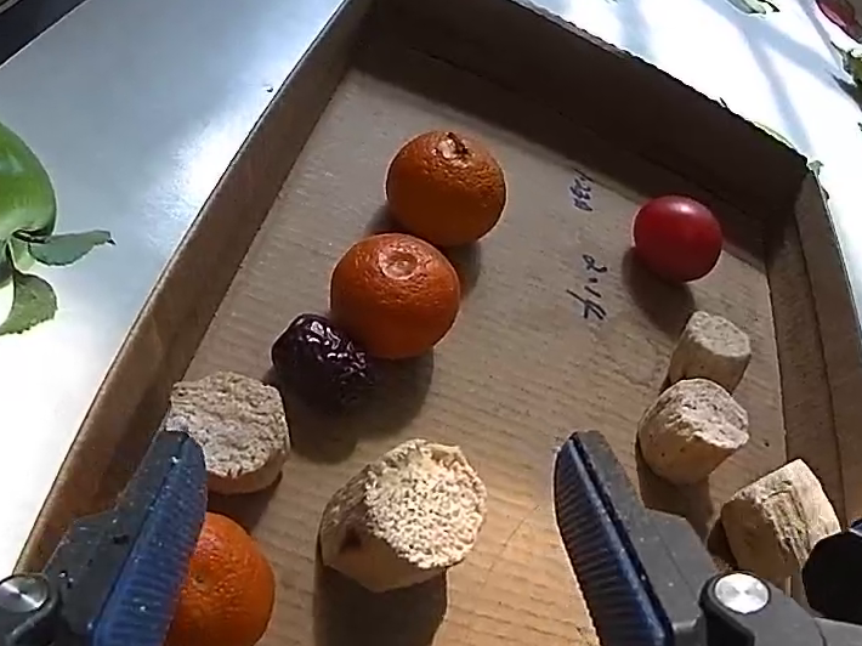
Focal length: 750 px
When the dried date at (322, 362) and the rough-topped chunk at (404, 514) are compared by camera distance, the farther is the dried date.
